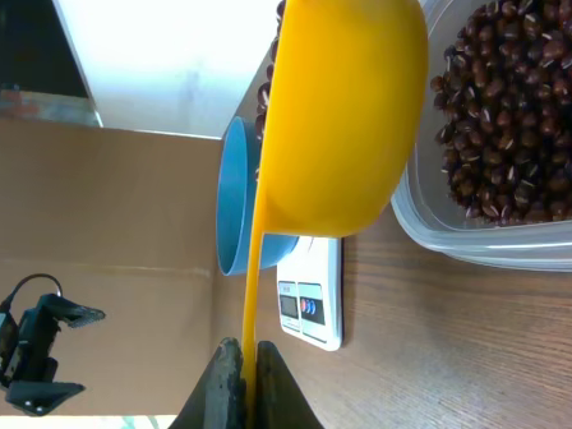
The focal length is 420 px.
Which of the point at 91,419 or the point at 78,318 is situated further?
the point at 91,419

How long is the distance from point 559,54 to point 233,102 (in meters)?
0.925

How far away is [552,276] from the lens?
199mm

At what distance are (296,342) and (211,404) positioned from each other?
1.546 ft

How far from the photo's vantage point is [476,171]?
17.9 cm

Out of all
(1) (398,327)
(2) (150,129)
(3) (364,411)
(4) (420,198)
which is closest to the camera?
(4) (420,198)

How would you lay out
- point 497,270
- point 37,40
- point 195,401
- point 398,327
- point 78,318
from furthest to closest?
point 37,40, point 78,318, point 398,327, point 497,270, point 195,401

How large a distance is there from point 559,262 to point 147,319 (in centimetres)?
117.4

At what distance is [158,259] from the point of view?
119.1 centimetres

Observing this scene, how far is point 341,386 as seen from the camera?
393 mm

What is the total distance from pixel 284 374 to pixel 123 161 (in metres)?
1.244

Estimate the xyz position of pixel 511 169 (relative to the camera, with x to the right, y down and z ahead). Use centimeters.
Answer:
(8.6, -1.8, 16.6)

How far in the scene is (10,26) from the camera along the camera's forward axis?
98.8cm

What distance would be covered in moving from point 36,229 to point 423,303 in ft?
3.676

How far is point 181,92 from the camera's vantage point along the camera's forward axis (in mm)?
966

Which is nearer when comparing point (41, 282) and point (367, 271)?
point (367, 271)

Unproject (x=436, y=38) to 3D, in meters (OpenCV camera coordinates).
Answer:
(0.066, -0.078, 0.186)

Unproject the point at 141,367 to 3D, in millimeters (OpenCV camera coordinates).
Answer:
(-406, 427, 1132)

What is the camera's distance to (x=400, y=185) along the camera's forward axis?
190 mm

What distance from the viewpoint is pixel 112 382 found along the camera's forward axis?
110.1 centimetres

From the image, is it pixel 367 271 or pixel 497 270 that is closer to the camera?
pixel 497 270

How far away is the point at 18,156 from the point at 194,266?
591 millimetres

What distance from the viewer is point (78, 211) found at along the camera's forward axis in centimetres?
113.4
